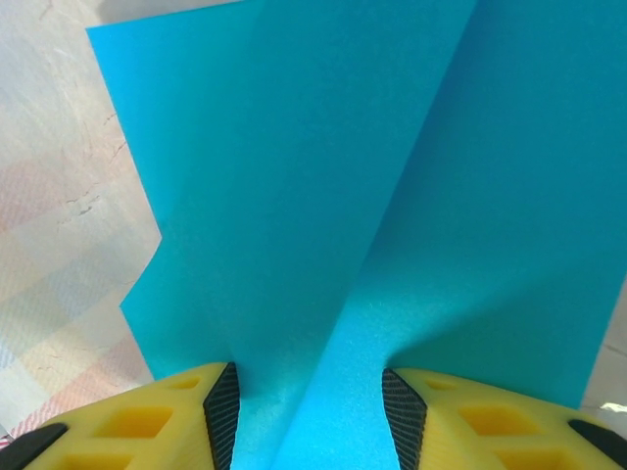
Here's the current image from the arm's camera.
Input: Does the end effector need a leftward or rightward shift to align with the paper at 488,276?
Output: From what I can see, right.
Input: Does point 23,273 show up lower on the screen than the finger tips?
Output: No.
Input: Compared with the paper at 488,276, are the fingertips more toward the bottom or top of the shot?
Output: The fingertips are nearer the bottom of the shot than the paper at 488,276.
